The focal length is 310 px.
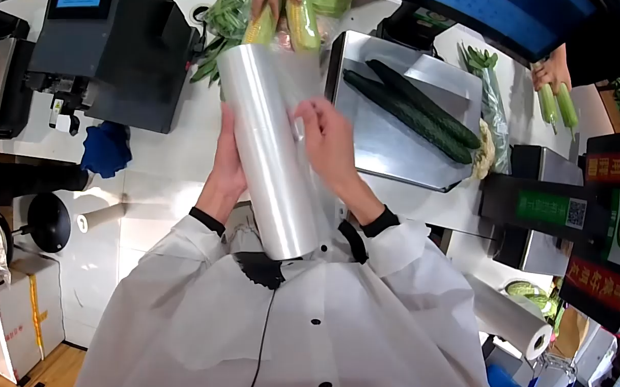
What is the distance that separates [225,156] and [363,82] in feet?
1.067

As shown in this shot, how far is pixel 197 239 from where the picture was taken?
1.350 ft

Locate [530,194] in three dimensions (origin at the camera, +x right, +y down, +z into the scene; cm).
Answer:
(54.8, -1.2, 63.1)

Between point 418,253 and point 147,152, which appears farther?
point 147,152

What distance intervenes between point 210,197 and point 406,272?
1.001ft

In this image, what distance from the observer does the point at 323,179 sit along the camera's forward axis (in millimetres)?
413

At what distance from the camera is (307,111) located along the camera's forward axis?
0.412 meters

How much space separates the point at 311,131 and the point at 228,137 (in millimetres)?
117

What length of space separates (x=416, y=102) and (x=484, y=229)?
504 millimetres

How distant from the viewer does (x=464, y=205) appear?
2.736ft

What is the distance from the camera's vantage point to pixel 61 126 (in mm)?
358

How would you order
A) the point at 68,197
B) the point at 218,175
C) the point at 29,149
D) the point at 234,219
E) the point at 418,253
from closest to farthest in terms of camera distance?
1. the point at 418,253
2. the point at 218,175
3. the point at 234,219
4. the point at 29,149
5. the point at 68,197

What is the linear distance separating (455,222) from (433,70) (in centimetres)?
43.6

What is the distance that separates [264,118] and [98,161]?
21.34 inches

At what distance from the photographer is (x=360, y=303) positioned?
15.95 inches

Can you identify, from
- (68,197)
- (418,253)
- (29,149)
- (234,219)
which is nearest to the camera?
(418,253)

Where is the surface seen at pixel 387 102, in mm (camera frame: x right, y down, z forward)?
(158, -181, 595)

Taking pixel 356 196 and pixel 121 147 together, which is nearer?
pixel 356 196

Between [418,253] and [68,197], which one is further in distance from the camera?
[68,197]

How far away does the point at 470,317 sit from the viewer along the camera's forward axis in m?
0.352

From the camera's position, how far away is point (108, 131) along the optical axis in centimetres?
66.4

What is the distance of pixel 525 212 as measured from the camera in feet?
2.142

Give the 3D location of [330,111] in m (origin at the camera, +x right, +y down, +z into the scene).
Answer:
(0.028, -0.105, 0.396)
